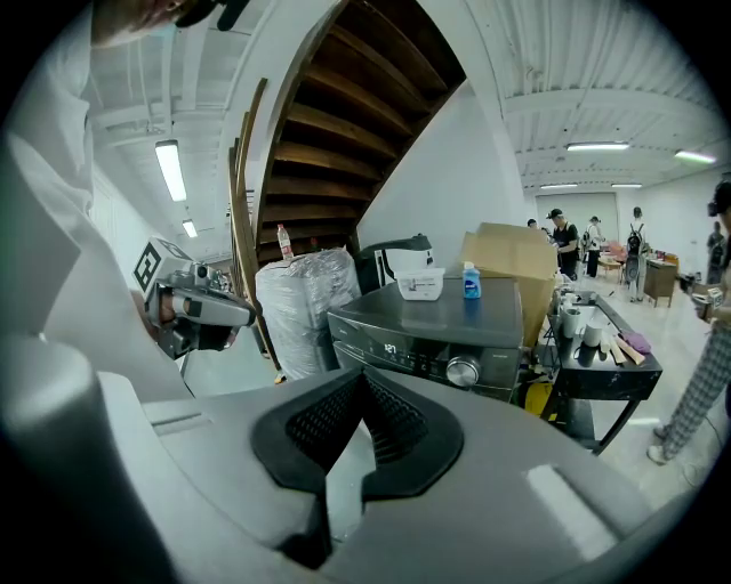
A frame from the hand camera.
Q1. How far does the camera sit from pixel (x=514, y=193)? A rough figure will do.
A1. 114 cm.

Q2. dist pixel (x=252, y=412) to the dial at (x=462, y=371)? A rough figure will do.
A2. 35 cm.

